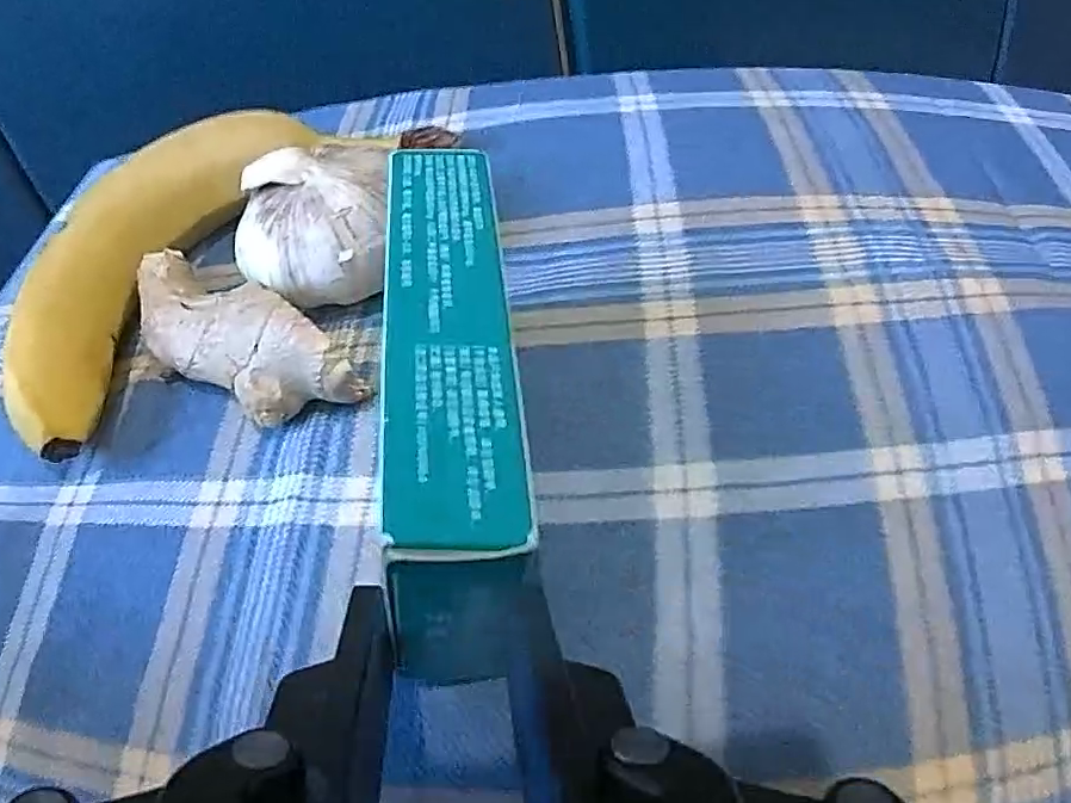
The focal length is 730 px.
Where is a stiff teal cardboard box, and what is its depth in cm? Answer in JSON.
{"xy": [457, 489], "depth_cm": 9.7}
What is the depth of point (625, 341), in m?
0.170
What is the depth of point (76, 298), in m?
0.194
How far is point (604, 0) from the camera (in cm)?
42.6
